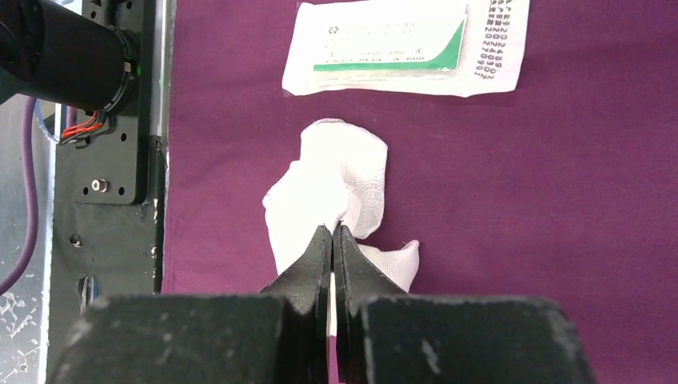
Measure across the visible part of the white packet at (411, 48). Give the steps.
Real size ≈ 12.6 cm
Endpoints: (290, 48), (524, 48)
Size in pixels = 524 − 290 = 234 px
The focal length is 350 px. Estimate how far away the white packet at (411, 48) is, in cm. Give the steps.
Depth = focal length × real size / size in pixels = 350 × 12.6 / 234 = 18.8 cm
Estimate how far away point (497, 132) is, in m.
0.168
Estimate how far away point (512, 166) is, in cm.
16.5
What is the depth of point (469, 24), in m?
0.169
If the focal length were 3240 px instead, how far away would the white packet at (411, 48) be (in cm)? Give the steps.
Depth = focal length × real size / size in pixels = 3240 × 12.6 / 234 = 174.5 cm
